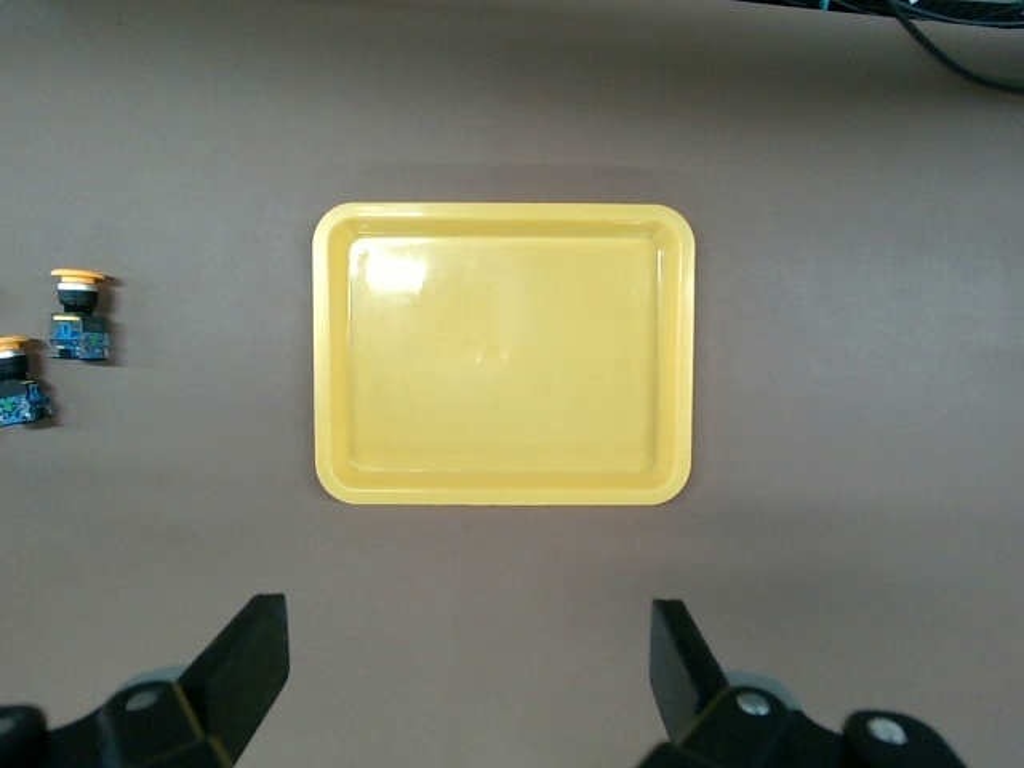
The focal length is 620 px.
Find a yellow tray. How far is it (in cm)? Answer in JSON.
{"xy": [504, 354], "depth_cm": 57.1}
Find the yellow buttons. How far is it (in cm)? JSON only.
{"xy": [20, 384], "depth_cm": 55.0}
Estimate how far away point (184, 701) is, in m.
0.110
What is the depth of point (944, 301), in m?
0.570
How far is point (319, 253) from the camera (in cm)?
53.9
